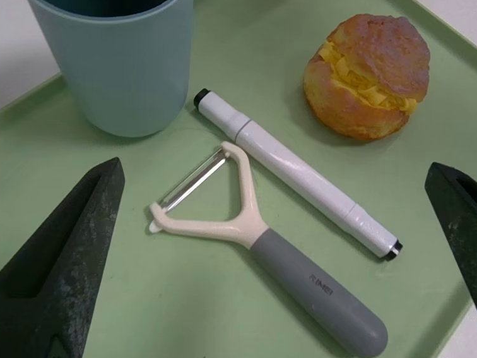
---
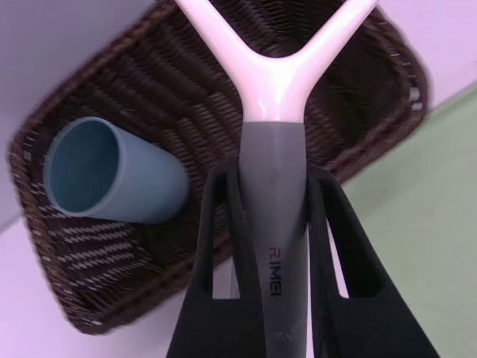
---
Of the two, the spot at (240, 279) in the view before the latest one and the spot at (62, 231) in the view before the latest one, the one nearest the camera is the spot at (62, 231) in the view before the latest one.
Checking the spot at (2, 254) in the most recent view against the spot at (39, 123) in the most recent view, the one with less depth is the spot at (39, 123) in the most recent view.
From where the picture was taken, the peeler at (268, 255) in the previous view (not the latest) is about 8.6 inches away.
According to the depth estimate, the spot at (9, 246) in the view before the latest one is 8.7 inches from the camera.
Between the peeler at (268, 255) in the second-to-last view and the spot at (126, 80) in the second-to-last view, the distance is 4.5 inches.
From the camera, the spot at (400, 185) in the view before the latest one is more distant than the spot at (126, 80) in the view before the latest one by 2.5 inches.
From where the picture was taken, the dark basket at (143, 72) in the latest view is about 13.9 inches away.
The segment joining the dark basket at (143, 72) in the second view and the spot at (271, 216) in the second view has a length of 10.8 inches.
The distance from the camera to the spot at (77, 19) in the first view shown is 6.4 inches.
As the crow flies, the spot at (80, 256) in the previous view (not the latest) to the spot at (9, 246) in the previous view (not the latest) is 6.3 inches.
